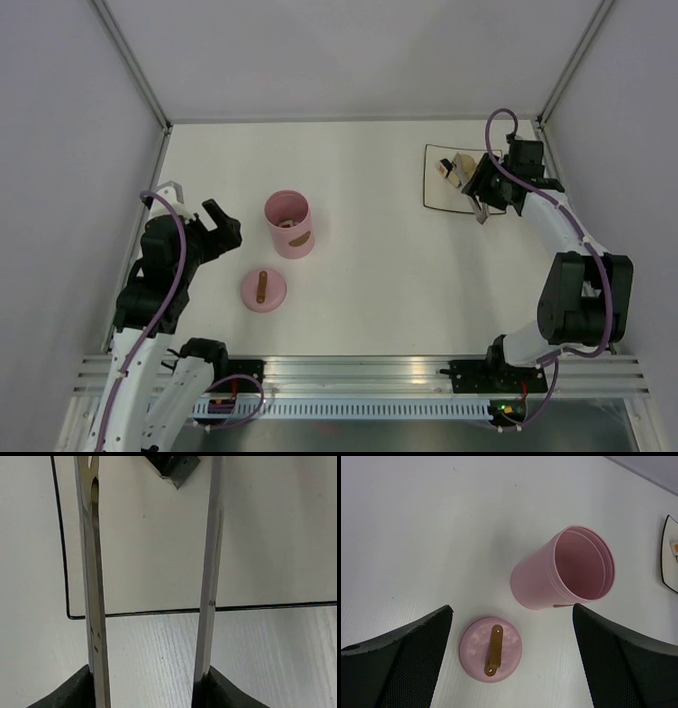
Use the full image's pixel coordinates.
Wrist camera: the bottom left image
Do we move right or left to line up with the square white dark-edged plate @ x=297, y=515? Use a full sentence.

To bring the tool in line with the square white dark-edged plate @ x=297, y=515, nudge it right.

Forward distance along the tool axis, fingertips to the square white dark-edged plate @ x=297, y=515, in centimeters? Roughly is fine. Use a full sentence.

Counting only the direction the gripper points, the square white dark-edged plate @ x=297, y=515 is ahead of the jaw tips by 10 centimeters.

